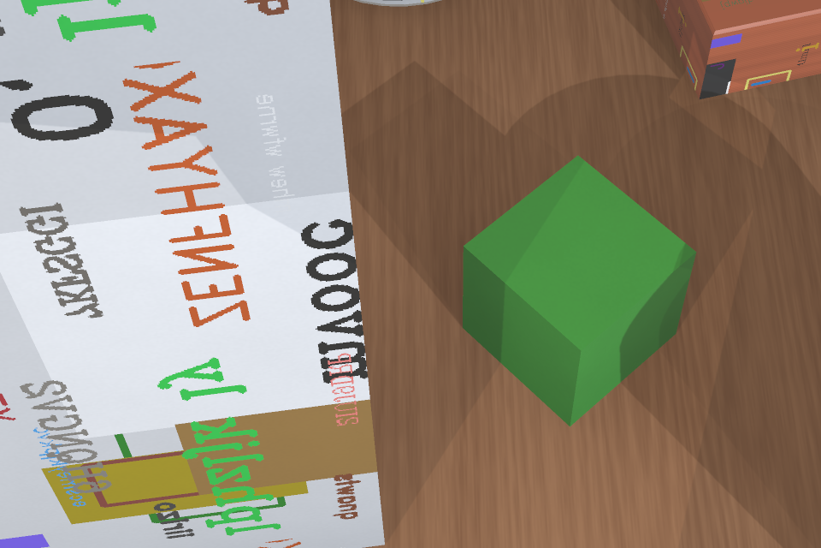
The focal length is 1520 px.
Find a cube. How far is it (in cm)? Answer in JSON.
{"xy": [574, 288], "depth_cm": 35.5}
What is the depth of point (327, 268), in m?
0.257
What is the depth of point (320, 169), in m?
0.233
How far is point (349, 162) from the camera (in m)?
0.424
